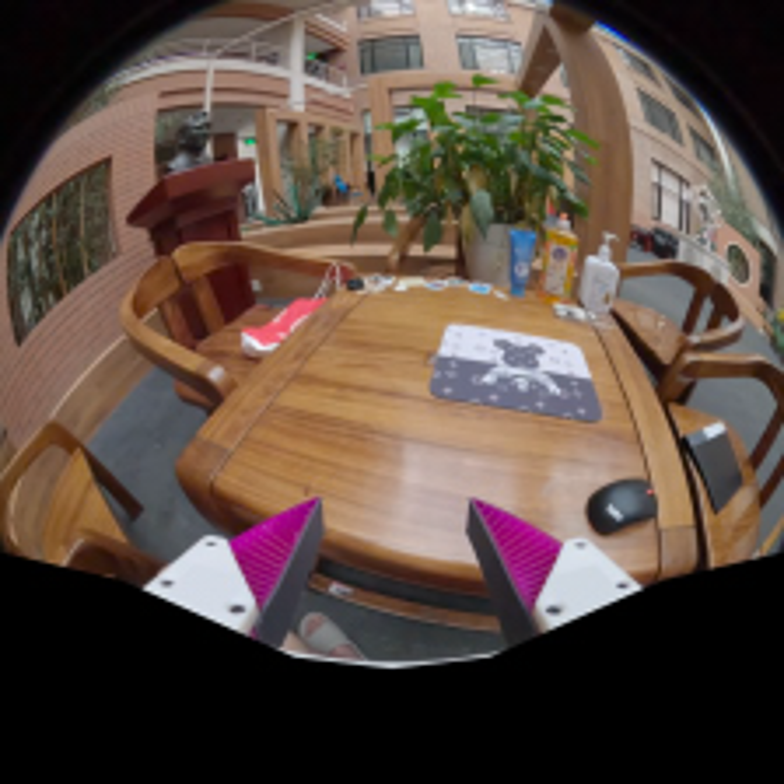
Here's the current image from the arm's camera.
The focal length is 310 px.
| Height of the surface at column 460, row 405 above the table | 0 millimetres |
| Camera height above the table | 271 millimetres |
